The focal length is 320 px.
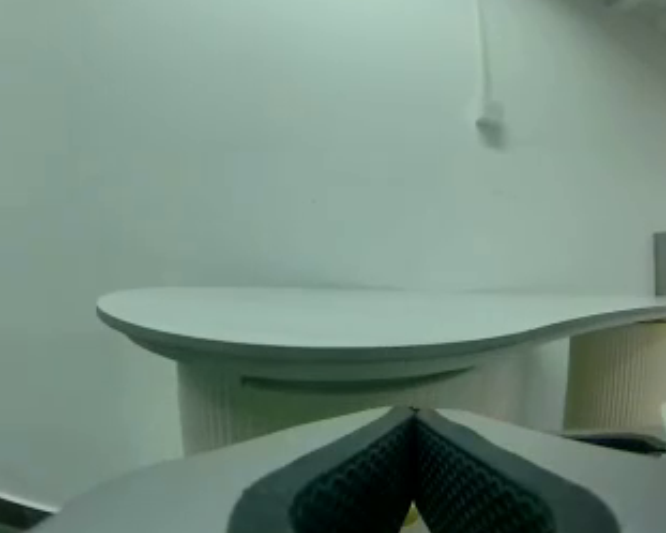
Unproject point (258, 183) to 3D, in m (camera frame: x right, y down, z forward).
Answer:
(-0.184, -0.199, 0.774)

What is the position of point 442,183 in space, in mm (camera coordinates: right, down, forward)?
(302, -238, 851)

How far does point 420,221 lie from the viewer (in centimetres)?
83.7

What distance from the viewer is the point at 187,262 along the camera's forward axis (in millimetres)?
744

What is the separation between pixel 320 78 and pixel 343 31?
187 millimetres

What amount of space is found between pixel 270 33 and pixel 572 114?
112.4cm

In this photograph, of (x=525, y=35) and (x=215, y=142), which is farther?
(x=525, y=35)

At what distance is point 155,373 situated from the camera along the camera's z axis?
0.70 meters

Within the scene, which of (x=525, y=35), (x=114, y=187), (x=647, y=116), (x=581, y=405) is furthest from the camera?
(x=647, y=116)

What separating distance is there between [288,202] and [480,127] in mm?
636

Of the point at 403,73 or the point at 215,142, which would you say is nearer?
the point at 215,142

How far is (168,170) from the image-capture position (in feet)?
2.43

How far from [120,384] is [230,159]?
22.78 inches

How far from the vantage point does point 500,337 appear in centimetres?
19.2

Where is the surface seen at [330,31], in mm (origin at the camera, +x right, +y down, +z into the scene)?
(-34, -675, 810)

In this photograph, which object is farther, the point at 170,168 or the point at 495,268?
the point at 495,268

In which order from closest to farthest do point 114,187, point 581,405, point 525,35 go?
point 581,405, point 114,187, point 525,35

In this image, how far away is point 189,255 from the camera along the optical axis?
74.5cm

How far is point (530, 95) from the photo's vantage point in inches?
36.22

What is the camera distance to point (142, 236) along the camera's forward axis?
72.8 centimetres

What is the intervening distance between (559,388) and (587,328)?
0.83 meters

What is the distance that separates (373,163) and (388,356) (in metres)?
0.74

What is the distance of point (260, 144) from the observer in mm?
776
